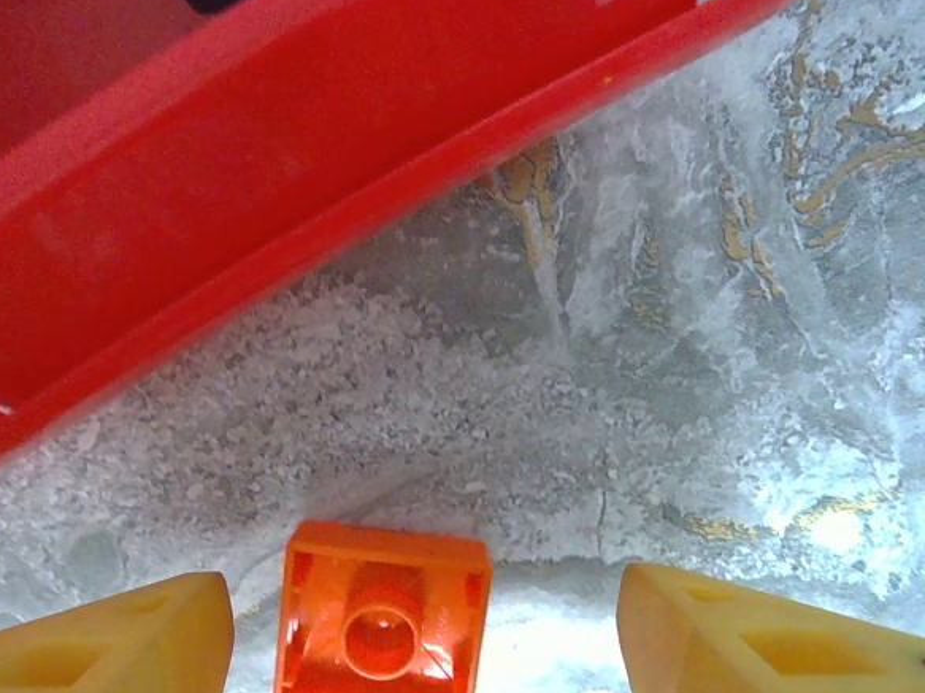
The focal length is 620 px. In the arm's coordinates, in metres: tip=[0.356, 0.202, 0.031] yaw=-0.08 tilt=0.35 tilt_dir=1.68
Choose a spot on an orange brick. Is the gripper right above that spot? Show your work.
Orange brick: pixel (384, 650)
Spot straight below the gripper: (429, 579)
Gap right in the picture ≈ -0.008 m
Gap up in the picture ≈ -0.012 m
Picture right, in the arm's axes = (cos(yaw), sin(yaw)) = (cos(-0.08), sin(-0.08)) = (0.997, -0.080)
Picture up, in the arm's axes = (-sin(yaw), cos(yaw)) = (0.080, 0.997)
Move = gap right × picture right + gap up × picture up = -0.008 × (0.997, -0.080) + (-0.012) × (0.080, 0.997) = (-0.009, -0.011) m
New position = tip + move = (0.356, 0.202) + (-0.009, -0.011) = (0.347, 0.191) m
Distance to move = √((-0.009)² + (-0.011)²) = 0.014 m
Lined up (within 0.02 m)? 0.014 < 0.02, so yes
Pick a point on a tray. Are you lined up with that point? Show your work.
Tray: pixel (227, 191)
Spot straight below the gripper: (429, 579)
Gap right in the picture ≈ -0.017 m
Gap up in the picture ≈ 0.056 m
Picture right, in the arm's axes = (cos(yaw), sin(yaw)) = (cos(-0.08), sin(-0.08)) = (0.997, -0.080)
Picture up, in the arm's axes = (-sin(yaw), cos(yaw)) = (0.080, 0.997)
Move = gap right × picture right + gap up × picture up = -0.017 × (0.997, -0.080) + 0.056 × (0.080, 0.997) = (-0.012, 0.057) m
New position = tip + move = (0.356, 0.202) + (-0.012, 0.057) = (0.344, 0.259) m
Distance to move = √((-0.012)² + 0.057²) = 0.058 m
Lined up (within 0.02 m)? 0.058 ≥ 0.02, so no
